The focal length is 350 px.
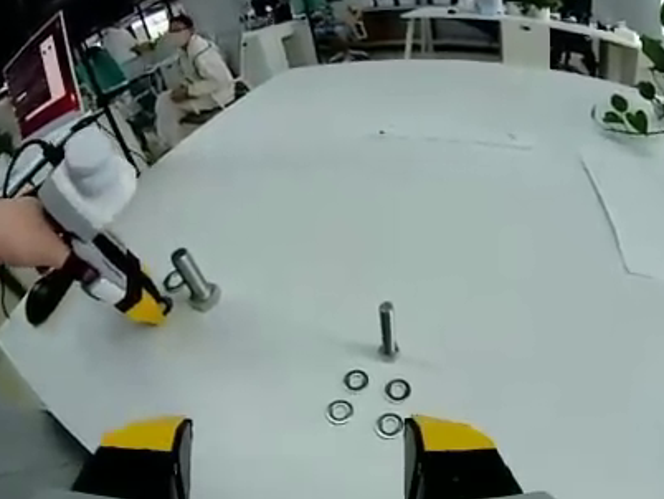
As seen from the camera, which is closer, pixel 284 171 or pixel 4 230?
pixel 4 230

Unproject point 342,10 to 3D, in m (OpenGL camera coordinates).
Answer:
(0.253, 3.111, -3.788)

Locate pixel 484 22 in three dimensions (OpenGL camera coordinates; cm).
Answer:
(216.9, 304.4, -364.5)

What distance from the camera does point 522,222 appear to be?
353 mm

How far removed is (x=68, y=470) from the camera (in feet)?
0.673

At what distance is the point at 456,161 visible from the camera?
0.466m

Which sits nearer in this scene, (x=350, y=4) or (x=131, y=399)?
(x=131, y=399)

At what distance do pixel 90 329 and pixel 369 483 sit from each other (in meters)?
0.360

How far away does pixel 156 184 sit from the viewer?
0.611 m

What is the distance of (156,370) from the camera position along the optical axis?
0.942 ft

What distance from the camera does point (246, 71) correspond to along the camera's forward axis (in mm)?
3223

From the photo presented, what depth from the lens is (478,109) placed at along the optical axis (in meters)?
0.603

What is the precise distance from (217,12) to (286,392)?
19.308 feet

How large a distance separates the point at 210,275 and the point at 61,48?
0.613 m

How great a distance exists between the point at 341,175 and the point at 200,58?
2098 millimetres

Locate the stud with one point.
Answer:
(192, 278)

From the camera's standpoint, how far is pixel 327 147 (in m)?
0.562

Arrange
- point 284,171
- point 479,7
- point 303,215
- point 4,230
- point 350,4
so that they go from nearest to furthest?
point 4,230
point 303,215
point 284,171
point 479,7
point 350,4
